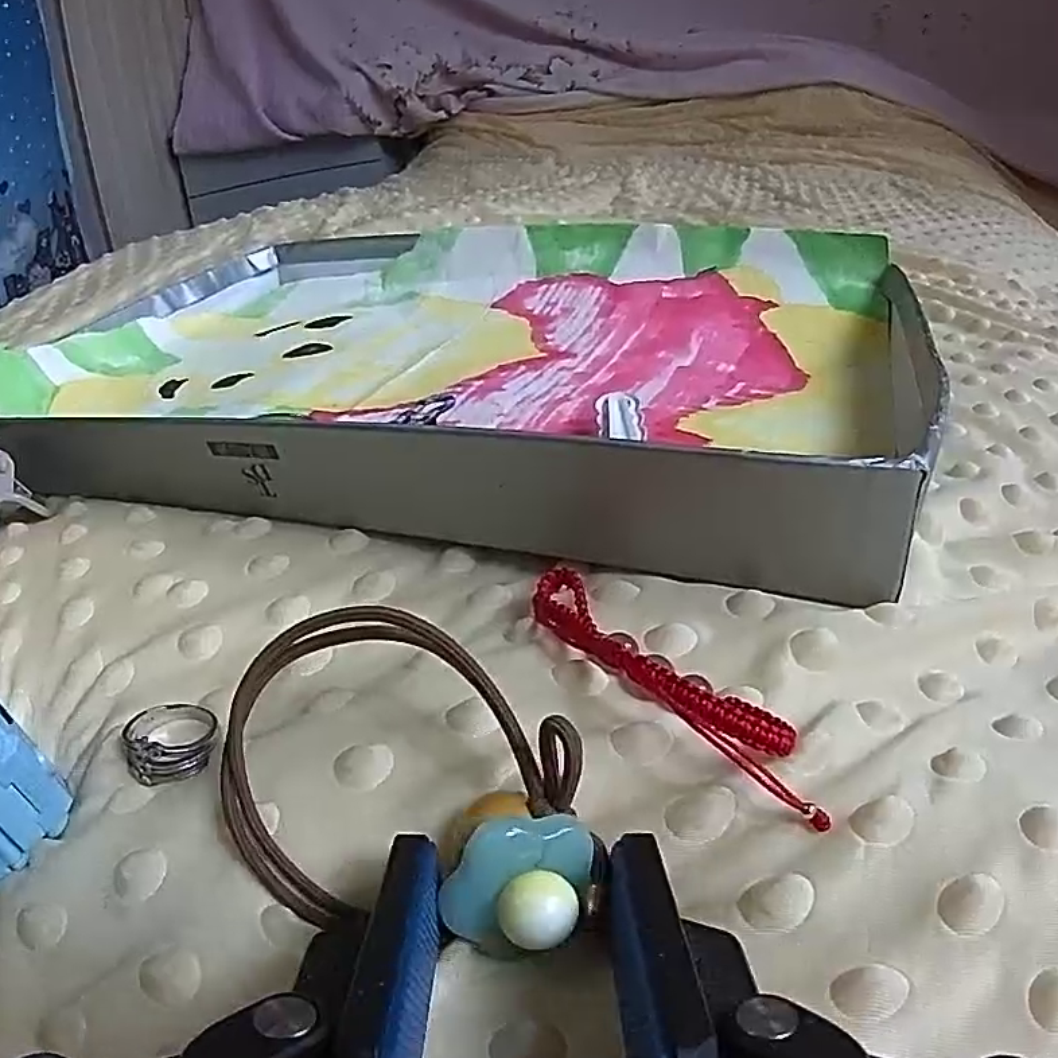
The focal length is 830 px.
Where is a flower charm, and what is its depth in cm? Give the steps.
Location: (508, 887)
Edge pixels: (485, 951), (553, 815)
Span in pixels = sqrt((553 - 485)^2 + (951 - 815)^2) = 152 px
Actual span ≈ 2.2 cm
Depth = focal length * actual span / span in pixels = 830 * 2.2 / 152 = 12.0 cm
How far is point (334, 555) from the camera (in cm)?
20.6
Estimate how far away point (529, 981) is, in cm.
10.8
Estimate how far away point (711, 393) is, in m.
0.27
